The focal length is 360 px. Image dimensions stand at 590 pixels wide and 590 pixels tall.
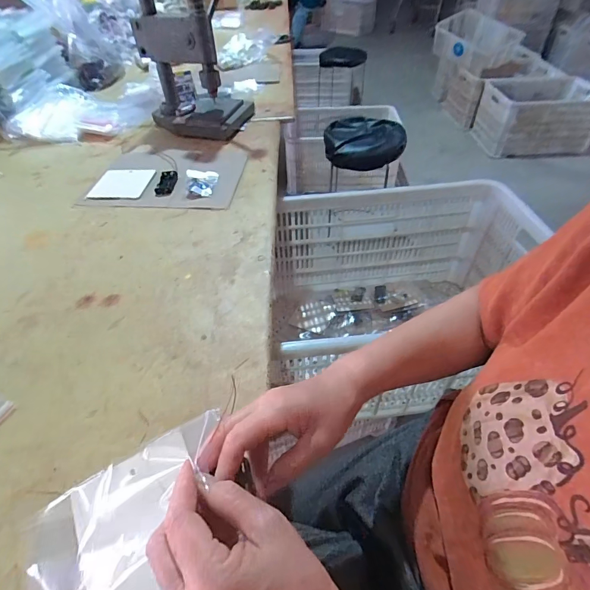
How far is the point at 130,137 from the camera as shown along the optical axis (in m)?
0.841

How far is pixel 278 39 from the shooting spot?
4.524ft

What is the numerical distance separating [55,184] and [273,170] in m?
0.436

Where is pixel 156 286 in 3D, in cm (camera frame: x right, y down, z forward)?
(-19.0, -1.2, 49.5)

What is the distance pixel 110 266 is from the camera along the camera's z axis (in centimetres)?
53.3

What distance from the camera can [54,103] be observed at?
0.886 metres

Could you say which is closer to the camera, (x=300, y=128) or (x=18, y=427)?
(x=18, y=427)

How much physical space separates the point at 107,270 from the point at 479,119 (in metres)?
2.661

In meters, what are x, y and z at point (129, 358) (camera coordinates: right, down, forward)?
(-0.190, 0.074, 0.417)

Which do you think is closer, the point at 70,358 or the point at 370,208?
the point at 70,358

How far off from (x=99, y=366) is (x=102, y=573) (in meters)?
0.208

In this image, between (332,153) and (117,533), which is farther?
(332,153)

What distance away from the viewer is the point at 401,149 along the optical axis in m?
1.426

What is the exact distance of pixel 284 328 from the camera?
0.937 metres

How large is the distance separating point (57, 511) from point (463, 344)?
40.3 cm

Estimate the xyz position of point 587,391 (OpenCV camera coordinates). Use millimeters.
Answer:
(188, 62, 232)

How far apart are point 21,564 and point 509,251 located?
36.91 inches

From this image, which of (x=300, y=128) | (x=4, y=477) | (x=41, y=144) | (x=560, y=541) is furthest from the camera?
(x=300, y=128)

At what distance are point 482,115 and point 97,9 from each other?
7.387 ft

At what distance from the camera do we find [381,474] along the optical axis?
1.473ft

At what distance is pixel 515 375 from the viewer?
11.63 inches

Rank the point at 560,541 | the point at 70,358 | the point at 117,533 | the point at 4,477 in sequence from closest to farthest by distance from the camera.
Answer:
the point at 560,541 < the point at 117,533 < the point at 4,477 < the point at 70,358

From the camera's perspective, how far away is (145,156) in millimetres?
765
